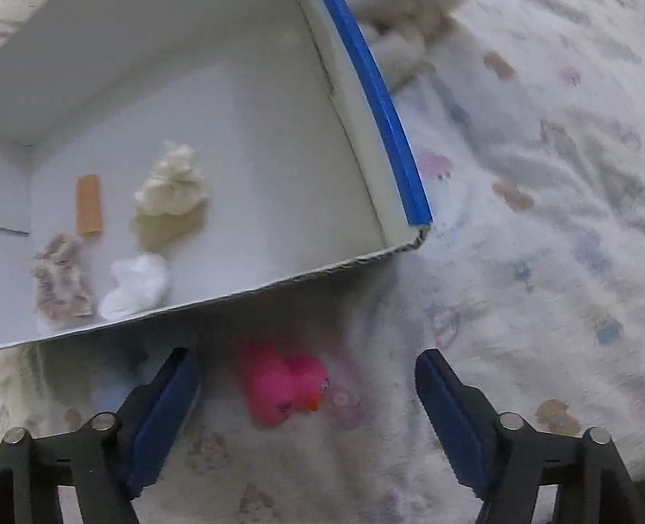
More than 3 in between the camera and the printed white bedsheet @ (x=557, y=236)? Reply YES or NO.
YES.
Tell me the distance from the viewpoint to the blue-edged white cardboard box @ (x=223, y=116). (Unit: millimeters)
216 mm.
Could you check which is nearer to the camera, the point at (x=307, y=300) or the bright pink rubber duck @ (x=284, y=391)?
The bright pink rubber duck @ (x=284, y=391).
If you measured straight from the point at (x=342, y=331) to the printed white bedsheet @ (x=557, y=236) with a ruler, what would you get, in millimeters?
142 mm.
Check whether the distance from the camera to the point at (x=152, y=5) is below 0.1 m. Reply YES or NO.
NO.
